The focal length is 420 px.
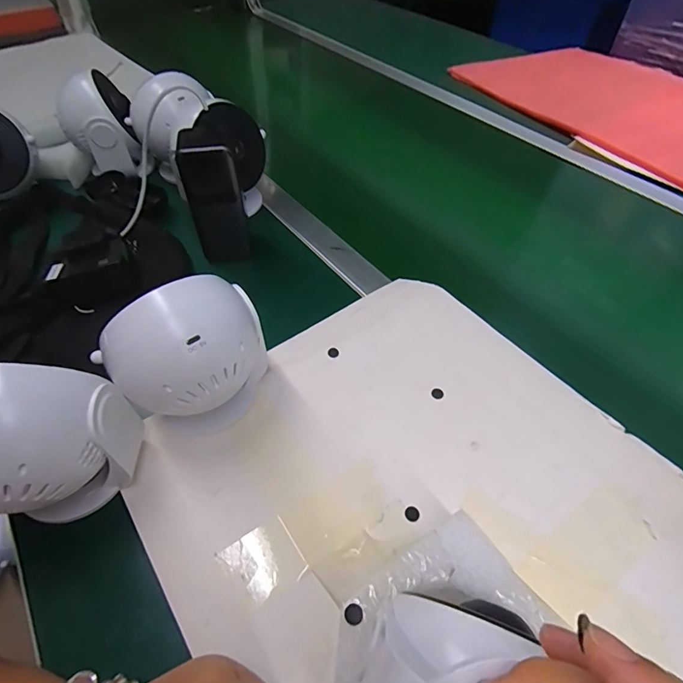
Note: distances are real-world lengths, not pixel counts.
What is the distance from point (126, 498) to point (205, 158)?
301 mm

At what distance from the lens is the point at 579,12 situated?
1772 mm

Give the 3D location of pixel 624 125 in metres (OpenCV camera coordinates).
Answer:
(0.531, -0.405, 0.803)

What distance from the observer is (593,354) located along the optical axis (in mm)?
1287

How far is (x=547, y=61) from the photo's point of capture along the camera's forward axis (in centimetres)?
93.7

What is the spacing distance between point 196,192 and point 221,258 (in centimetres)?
8.5

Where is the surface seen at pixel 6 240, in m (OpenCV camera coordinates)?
(-0.405, -0.122, 0.506)

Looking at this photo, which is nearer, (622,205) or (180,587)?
(180,587)

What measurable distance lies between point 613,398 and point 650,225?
519 mm

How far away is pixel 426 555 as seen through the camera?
25.6 centimetres

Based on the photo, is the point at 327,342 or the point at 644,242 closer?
the point at 327,342

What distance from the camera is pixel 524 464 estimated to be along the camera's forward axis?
1.089ft

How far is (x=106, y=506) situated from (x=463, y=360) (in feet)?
1.039

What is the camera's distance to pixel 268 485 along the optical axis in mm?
320

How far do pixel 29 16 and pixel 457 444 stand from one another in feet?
4.580

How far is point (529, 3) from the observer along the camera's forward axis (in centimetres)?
181.5

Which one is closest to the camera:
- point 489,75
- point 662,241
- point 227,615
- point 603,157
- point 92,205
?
point 227,615

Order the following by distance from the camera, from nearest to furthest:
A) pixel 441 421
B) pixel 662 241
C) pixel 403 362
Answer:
pixel 441 421 → pixel 403 362 → pixel 662 241

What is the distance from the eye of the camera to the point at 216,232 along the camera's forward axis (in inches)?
17.51

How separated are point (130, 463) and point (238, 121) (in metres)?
0.376

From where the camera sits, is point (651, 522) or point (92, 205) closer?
point (651, 522)

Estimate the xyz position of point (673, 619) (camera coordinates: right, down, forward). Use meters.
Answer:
(0.208, 0.174, 0.269)

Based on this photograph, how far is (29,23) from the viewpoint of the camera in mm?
1053
